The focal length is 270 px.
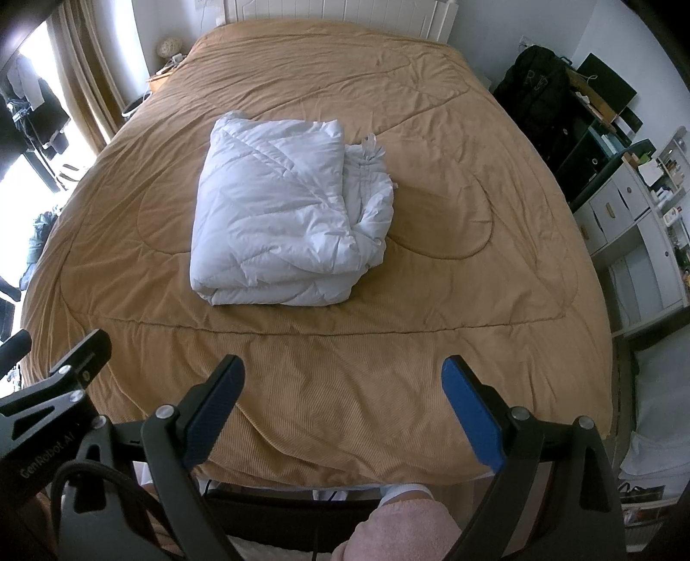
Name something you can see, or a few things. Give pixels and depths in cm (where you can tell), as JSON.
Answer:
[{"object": "coat", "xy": [284, 220], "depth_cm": 36.1}, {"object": "white headboard", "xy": [345, 13]}, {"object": "black bag", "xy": [538, 95]}]

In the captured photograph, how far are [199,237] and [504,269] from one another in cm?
58.2

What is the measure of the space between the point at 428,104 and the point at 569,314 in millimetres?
791

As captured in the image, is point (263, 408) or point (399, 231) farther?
point (399, 231)

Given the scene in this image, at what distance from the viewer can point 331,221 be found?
370 mm

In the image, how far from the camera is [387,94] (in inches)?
29.08

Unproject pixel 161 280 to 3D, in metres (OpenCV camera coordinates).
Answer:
(-0.338, -0.008, 0.415)

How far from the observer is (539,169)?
2.143 feet

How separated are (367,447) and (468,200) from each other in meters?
0.552

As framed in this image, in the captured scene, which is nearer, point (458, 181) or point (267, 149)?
point (267, 149)

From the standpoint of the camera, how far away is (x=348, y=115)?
0.659m

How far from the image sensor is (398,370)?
39.1 centimetres

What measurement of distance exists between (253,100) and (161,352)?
78.2cm

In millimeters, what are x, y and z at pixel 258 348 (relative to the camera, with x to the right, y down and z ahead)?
(-129, 98, 389)

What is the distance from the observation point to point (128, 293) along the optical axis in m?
0.397

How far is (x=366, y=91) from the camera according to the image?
734 millimetres

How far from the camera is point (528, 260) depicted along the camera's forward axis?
0.508m
